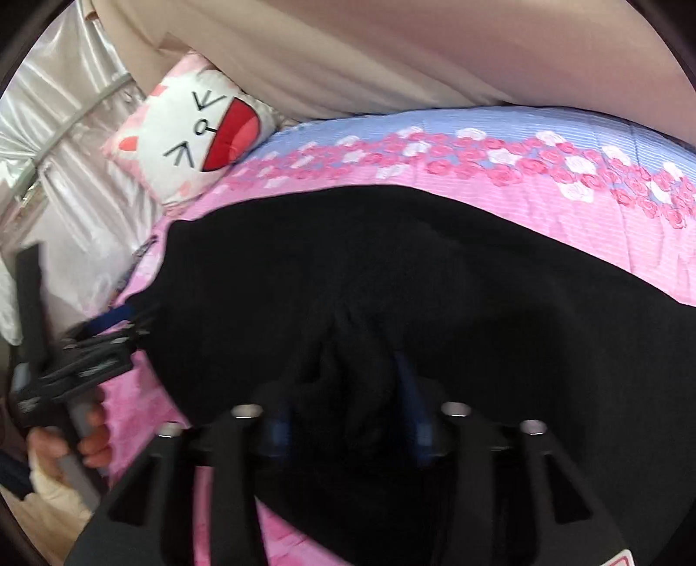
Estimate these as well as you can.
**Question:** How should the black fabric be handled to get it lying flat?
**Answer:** Grip it gently by its edges and pull outward to smooth out the raised folds.

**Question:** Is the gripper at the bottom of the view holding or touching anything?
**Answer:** Its jaws are at a bunched-up fold of the black cloth, which seems to be between them.

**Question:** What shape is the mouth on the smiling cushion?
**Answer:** Roughly a half circle

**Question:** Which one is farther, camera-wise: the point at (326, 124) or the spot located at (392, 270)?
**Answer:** point at (326, 124)

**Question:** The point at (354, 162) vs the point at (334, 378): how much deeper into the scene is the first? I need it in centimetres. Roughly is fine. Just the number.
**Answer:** 19

